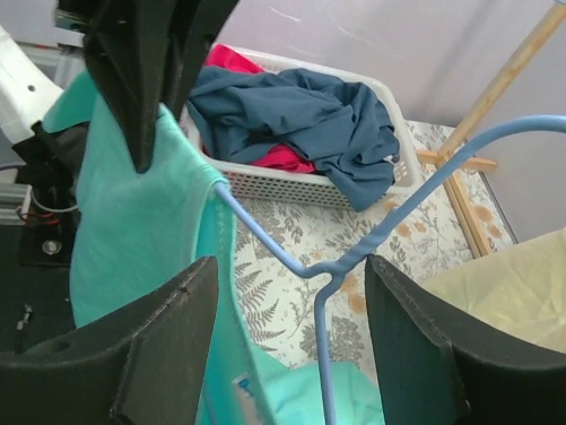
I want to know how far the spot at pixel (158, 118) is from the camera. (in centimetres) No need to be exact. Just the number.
24

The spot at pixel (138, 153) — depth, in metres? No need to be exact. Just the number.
0.25

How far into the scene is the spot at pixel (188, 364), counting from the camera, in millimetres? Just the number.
109

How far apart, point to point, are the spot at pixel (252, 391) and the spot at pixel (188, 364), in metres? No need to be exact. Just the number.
0.09

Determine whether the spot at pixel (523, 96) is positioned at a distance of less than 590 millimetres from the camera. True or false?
false

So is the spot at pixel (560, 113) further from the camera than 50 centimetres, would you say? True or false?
true

